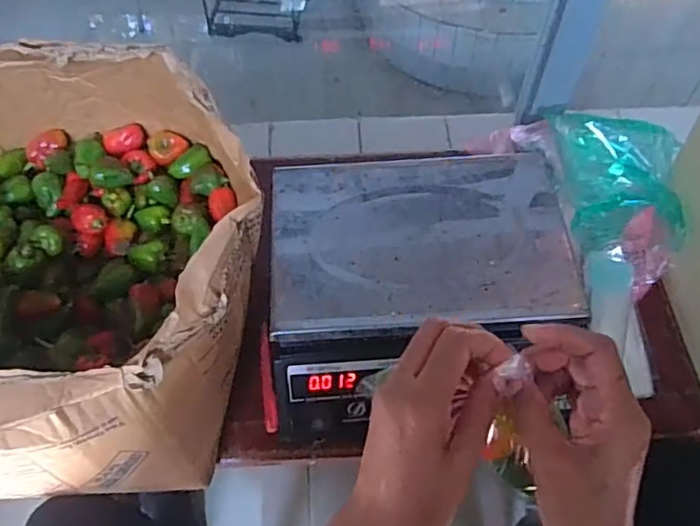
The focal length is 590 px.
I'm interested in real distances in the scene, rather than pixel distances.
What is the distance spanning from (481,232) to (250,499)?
25.43 inches

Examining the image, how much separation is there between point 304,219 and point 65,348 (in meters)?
0.30

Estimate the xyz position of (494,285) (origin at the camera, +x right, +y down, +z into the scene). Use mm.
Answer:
(157, 25, 643)

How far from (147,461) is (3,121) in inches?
20.09

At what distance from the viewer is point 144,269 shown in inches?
27.92

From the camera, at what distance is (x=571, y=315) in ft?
2.05

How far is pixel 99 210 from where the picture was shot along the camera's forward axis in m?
0.77

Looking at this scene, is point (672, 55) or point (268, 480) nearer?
point (672, 55)

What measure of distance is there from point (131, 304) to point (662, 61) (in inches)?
29.39

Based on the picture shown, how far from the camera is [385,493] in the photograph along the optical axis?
1.070ft

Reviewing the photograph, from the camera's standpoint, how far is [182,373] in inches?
20.49

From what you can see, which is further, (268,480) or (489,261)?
(268,480)

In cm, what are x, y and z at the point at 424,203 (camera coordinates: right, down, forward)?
(8.8, -7.0, 70.3)

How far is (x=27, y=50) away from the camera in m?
0.67

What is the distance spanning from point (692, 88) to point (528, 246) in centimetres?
34.1

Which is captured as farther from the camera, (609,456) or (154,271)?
(154,271)

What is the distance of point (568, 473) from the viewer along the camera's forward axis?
0.32 metres

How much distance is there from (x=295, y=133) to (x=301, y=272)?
78.9cm

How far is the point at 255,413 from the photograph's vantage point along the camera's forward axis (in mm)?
691

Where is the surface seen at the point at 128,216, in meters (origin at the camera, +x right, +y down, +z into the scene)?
(-0.297, -0.062, 0.793)

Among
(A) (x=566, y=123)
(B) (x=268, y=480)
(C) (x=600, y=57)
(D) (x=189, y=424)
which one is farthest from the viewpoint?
(B) (x=268, y=480)

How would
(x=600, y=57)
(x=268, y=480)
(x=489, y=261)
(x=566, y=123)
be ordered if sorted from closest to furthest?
1. (x=489, y=261)
2. (x=566, y=123)
3. (x=600, y=57)
4. (x=268, y=480)

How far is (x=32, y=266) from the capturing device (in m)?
0.70
